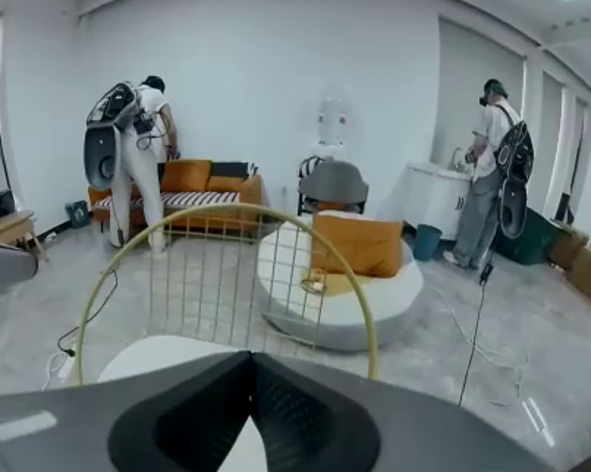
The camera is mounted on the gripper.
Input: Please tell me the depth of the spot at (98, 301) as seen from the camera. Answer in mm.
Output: 999
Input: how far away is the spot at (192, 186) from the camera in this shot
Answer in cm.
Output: 202.0
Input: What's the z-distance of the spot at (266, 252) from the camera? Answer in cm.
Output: 123.7
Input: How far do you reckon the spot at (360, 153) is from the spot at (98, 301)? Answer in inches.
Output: 100.7
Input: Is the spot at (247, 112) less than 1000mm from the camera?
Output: no
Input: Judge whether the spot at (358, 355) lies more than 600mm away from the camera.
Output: yes
